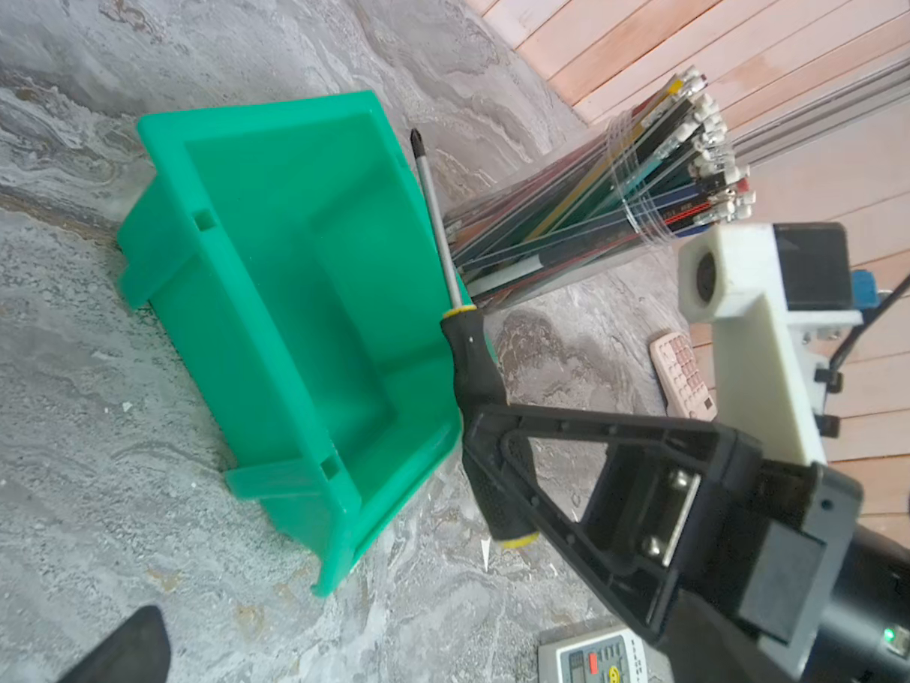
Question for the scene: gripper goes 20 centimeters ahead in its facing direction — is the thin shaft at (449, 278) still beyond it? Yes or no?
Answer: No
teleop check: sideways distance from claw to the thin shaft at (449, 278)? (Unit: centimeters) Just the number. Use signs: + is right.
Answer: 1.2
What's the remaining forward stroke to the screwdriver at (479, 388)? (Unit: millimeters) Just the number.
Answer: 92
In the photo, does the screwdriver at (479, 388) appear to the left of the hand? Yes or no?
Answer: No
